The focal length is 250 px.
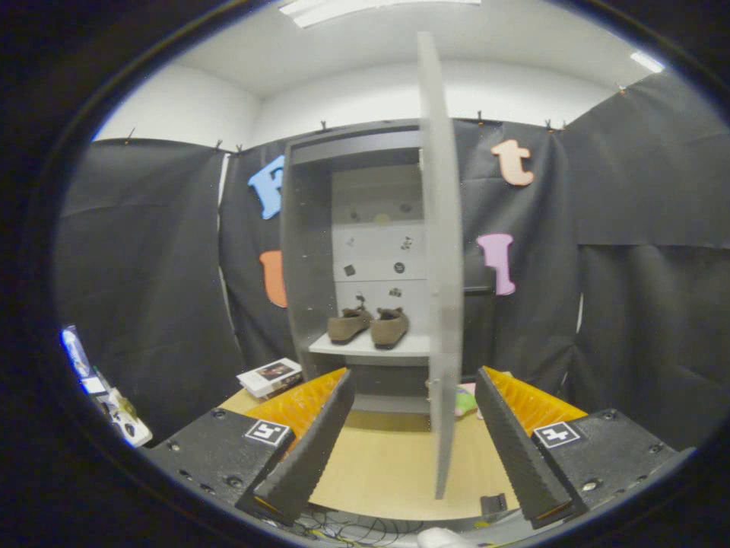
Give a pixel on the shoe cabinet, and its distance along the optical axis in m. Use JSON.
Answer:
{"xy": [314, 251], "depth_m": 0.743}

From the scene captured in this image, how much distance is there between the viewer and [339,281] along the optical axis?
87.1 cm

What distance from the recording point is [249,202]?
3.897ft

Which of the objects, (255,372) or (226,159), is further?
(226,159)

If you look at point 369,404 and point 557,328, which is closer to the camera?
point 369,404

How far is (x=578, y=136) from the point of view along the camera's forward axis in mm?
659

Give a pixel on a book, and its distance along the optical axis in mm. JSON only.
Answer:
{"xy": [270, 376], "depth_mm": 829}

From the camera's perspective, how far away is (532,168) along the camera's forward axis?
870mm

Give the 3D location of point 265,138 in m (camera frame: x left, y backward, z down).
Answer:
(0.656, -1.231, -0.936)

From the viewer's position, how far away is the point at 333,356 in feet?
2.62

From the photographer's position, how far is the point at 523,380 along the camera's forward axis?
0.97 metres

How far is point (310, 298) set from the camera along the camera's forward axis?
0.71m

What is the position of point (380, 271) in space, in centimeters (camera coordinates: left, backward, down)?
(-5.1, -83.2, -1.0)

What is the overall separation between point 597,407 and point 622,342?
40.6cm

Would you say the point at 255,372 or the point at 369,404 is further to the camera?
the point at 255,372

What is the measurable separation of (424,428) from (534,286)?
0.83 meters

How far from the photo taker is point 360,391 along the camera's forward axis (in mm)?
686

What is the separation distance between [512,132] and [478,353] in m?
1.27

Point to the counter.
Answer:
[382,472]

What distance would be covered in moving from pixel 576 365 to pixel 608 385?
25.9 centimetres
